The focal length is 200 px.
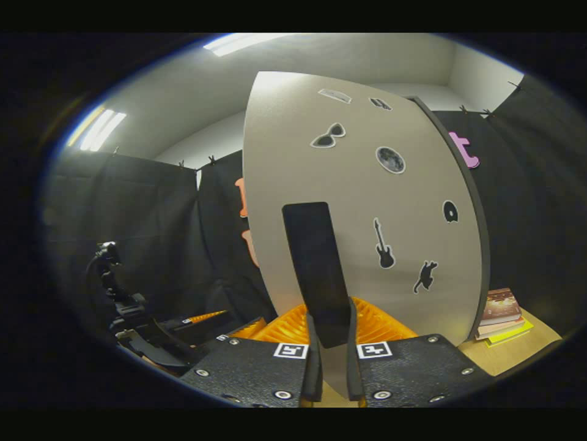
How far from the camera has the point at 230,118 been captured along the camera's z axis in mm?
1618

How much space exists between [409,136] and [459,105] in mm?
2093

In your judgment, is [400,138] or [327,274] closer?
[327,274]

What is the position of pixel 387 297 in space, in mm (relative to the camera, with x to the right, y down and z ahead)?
(72, 70, 128)

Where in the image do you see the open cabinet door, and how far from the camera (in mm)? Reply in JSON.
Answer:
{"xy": [367, 202], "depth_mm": 141}

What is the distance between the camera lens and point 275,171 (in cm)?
14.1

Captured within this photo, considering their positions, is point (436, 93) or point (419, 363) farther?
point (436, 93)

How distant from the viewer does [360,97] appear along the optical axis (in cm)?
16.7

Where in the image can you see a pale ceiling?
[331, 57]

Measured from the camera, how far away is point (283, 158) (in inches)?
5.70

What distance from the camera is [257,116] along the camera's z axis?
0.493 ft

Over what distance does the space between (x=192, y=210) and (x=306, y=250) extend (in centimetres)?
101.3

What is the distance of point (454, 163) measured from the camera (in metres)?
0.140

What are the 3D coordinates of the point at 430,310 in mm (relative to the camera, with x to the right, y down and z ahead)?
(117, 92, 123)

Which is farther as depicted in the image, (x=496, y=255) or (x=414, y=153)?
(x=496, y=255)

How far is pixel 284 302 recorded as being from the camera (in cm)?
12.1

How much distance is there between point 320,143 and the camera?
15.0cm

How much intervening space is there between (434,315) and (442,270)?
5.0 cm

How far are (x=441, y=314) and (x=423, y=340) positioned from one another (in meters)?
0.117
